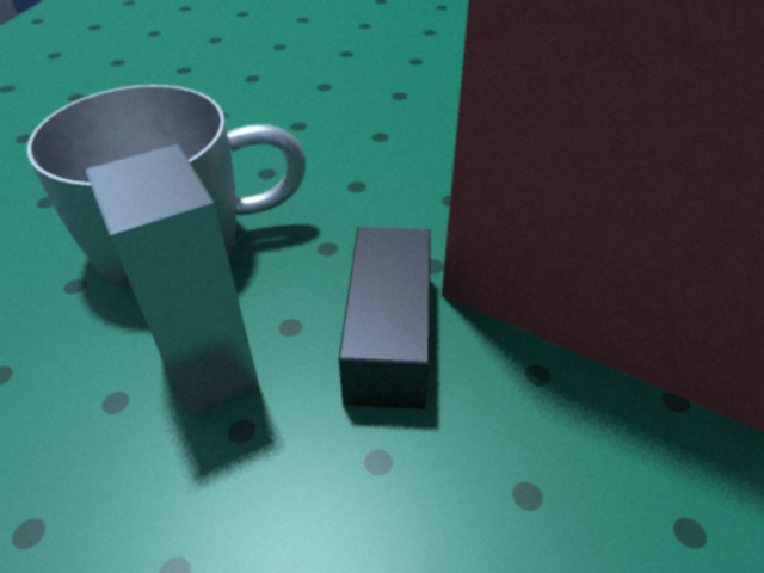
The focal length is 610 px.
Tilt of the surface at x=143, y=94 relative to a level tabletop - 90°
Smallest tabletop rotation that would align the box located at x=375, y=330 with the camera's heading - 4°
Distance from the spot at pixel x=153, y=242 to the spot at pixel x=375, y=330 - 0.09 m
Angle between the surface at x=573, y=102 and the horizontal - 90°
